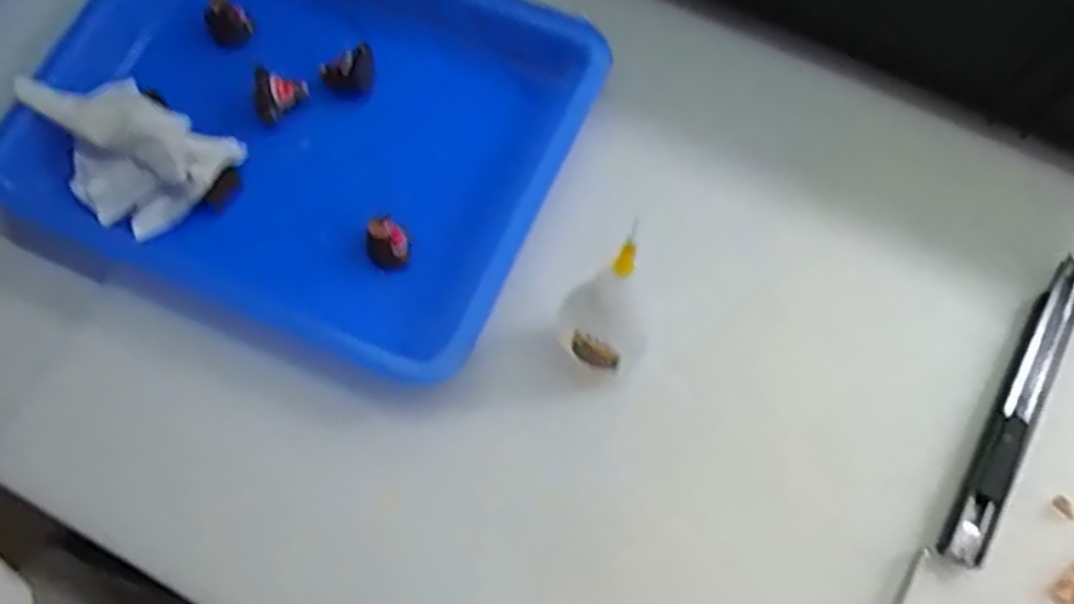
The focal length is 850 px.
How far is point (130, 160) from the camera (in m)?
0.333
